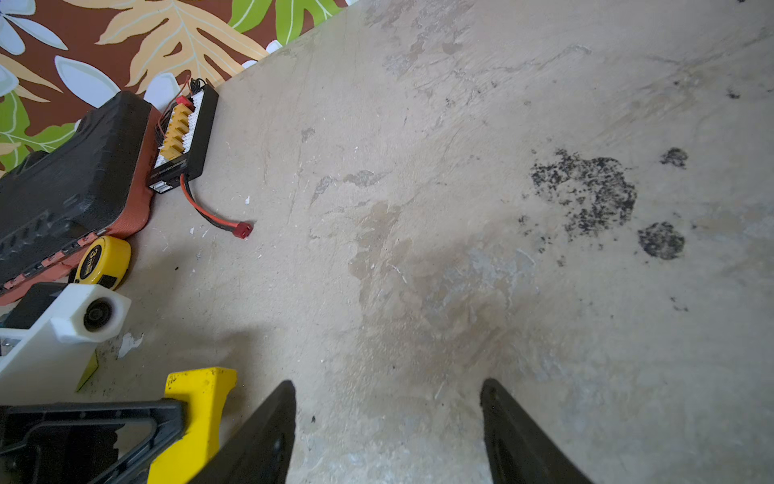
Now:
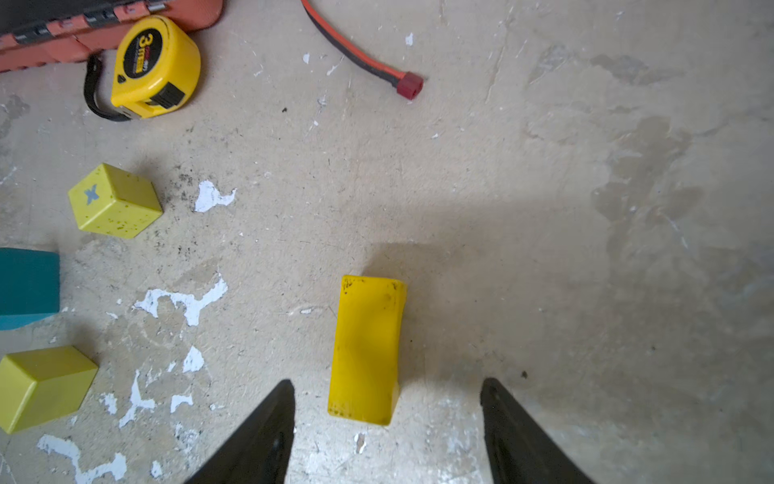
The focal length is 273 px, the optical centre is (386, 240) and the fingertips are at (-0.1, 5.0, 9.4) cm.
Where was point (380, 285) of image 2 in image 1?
[200, 374]
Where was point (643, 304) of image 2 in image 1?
[384, 334]
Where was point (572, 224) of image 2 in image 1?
[338, 289]
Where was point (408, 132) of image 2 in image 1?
[245, 259]
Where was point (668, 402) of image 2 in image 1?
[408, 410]
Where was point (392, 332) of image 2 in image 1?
[209, 411]
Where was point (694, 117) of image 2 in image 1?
[401, 195]
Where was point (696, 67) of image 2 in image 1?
[398, 165]
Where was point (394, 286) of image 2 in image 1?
[212, 372]
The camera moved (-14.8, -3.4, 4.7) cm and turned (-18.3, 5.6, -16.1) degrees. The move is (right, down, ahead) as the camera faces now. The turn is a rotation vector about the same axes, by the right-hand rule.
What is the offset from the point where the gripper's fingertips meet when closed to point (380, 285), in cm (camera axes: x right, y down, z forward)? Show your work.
In image 1: (200, 374)
Lens distortion: small
With the camera's turn undone = (200, 374) rotated by (18.3, -5.6, 16.1) degrees = (155, 226)
Parallax in x = 155 - 380 = -225 px
Pixels from centre = 155 - 386 = -231 px
Depth = (focal length * move right - pixels from centre * move ahead) / parallax = (273 * (-14.8) - (-231) * 4.7) / (-225) = (-4040.4 - (-1085.7)) / (-225) = -2954.7 / (-225) = 13.1 cm
Right of the camera: about -0.3 cm
Down from the camera: about 2.0 cm
Offset = (right, down, depth) - fingertips = (-0.3, 2.0, 13.1) - (-0.1, 5.0, 9.4) = (-0.2, -3.0, 3.7) cm
Between the fingers? no
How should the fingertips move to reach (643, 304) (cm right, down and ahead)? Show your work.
In image 1: (384, 334)
Lens distortion: small
With the camera's turn undone = (384, 334) rotated by (18.3, -5.6, 16.1) degrees = (345, 237)
Parallax in x = 345 - 643 = -298 px
Pixels from centre = 345 - 386 = -41 px
Depth = (focal length * move right - pixels from centre * move ahead) / parallax = (273 * (-14.8) - (-41) * 4.7) / (-298) = (-4040.4 - (-192.7)) / (-298) = -3847.7 / (-298) = 12.9 cm
Right of the camera: about 12.2 cm
Down from the camera: about 2.8 cm
Offset = (right, down, depth) - fingertips = (12.2, 2.8, 12.9) - (-0.1, 5.0, 9.4) = (12.3, -2.2, 3.5) cm
Between the fingers? no
